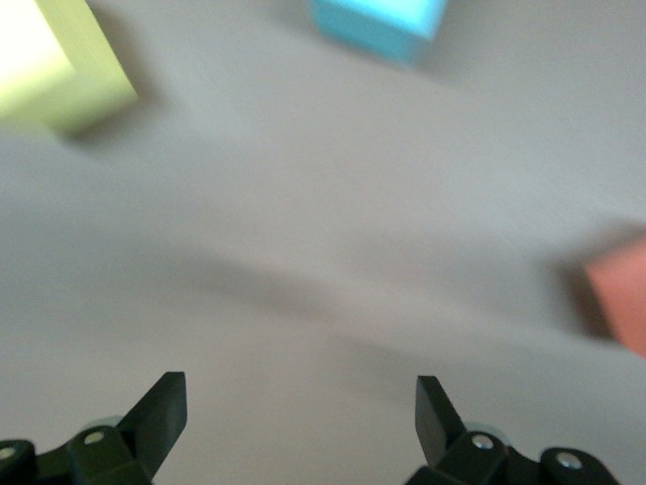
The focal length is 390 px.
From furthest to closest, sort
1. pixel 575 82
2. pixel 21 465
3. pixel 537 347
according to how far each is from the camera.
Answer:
1. pixel 537 347
2. pixel 575 82
3. pixel 21 465

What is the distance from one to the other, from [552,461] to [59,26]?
0.270 metres

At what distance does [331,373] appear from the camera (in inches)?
10.70

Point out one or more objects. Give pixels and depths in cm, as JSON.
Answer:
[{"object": "yellow block", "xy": [45, 61], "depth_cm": 18.7}]

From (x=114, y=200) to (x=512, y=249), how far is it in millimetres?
263

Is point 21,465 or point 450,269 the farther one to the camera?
point 450,269

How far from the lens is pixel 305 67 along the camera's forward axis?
240mm

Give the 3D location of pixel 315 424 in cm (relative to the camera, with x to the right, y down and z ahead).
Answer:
(-0.8, 12.7, 27.9)

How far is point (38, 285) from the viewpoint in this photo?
0.268 m

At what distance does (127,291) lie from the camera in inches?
10.51

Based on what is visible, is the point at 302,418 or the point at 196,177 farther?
the point at 302,418

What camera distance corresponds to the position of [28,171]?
25.6 centimetres

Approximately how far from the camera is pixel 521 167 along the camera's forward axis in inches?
9.64

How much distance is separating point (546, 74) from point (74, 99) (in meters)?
0.273

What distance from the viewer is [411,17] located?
18.2 cm

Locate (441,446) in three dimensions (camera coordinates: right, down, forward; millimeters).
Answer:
(35, 60, 116)

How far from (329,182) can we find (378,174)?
0.031 meters

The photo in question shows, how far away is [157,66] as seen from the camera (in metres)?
0.243
